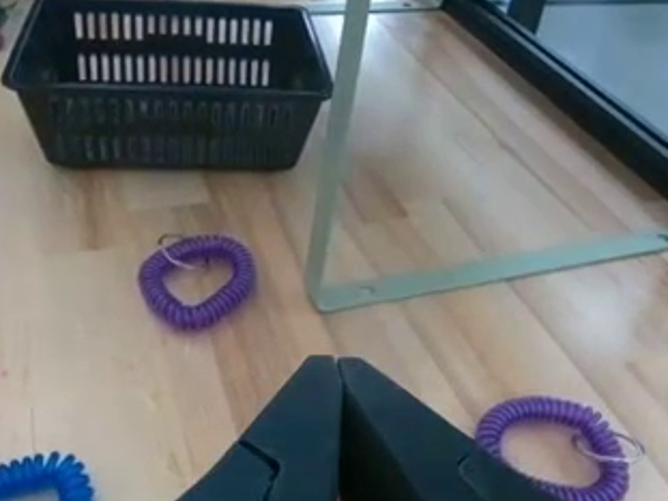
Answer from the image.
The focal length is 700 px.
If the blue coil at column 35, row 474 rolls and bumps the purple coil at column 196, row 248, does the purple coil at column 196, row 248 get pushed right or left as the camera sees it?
right
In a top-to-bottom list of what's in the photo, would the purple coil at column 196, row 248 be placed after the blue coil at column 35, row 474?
no
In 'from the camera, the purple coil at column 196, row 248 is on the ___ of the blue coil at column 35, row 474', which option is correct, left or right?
right
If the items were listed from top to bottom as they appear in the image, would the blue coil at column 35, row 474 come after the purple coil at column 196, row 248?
yes
